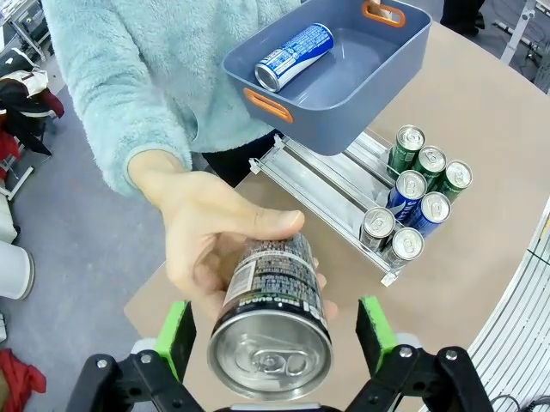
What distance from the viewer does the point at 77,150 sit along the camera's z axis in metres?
2.00

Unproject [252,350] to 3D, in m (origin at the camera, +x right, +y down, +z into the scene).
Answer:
(-0.009, 0.057, 0.115)

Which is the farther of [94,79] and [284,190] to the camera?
[284,190]

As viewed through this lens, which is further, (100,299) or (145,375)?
(100,299)

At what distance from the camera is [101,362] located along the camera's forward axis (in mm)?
84

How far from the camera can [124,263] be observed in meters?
1.61

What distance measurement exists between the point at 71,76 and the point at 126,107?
0.14 meters

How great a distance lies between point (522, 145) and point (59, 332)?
240.3cm

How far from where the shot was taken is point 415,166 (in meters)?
0.50

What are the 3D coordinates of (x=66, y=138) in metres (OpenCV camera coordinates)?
(-1.705, -0.569, 2.075)

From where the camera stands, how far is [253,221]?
0.21 metres

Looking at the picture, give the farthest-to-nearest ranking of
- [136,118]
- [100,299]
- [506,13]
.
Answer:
[506,13], [100,299], [136,118]

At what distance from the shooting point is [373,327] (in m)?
0.11

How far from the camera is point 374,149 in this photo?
64.2cm

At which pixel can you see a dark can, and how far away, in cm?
(271, 292), 13.1 cm

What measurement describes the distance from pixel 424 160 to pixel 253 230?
38.5cm

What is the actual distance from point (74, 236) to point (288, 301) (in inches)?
82.61

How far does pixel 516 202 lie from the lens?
0.55 m
